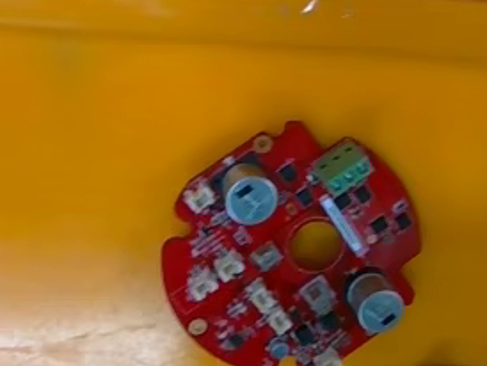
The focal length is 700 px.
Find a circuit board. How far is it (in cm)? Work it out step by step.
Position in the image: (237, 274)
Edge pixels: (189, 330), (395, 176)
Size in pixels = √((395 - 189)² + (330 - 176)²) = 257 px
Physical size ≈ 9.0 cm
Distance = focal length × physical size / size in pixels = 700 × 9.0 / 257 = 24.5 cm
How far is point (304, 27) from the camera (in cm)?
16.1
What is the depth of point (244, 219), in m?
0.219
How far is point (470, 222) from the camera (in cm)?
25.6
